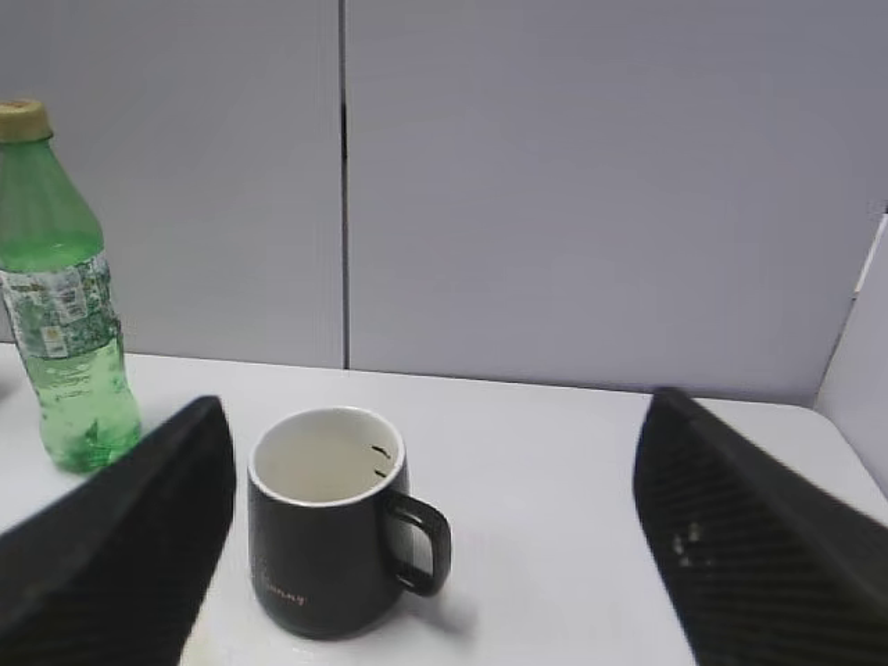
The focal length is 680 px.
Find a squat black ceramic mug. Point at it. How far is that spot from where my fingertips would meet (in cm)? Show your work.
Where the fingertips would meet: at (440, 450), depth ≈ 12.1 cm
Squat black ceramic mug: at (335, 518), depth ≈ 31.5 cm
Forward = object depth - fingertip depth = 31.5 - 12.1 = 19.4 cm
Right of the fingertips ≈ -5.0 cm
Down from the fingertips ≈ 7.2 cm
Distance = sqrt(forward^2 + right^2 + down^2) = sqrt(19.4^2 + (-5.0)^2 + 7.2^2) = 21.3 cm
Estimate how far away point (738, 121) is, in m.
0.454
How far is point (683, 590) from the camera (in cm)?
10.5
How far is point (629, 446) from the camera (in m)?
0.492
